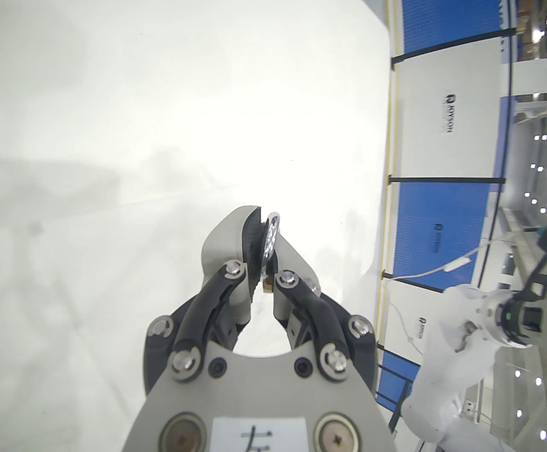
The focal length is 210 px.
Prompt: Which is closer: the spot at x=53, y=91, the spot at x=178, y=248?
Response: spot at x=53, y=91

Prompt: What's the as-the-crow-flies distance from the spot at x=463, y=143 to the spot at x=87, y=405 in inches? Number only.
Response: 127.5

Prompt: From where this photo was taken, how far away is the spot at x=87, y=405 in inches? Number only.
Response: 5.5

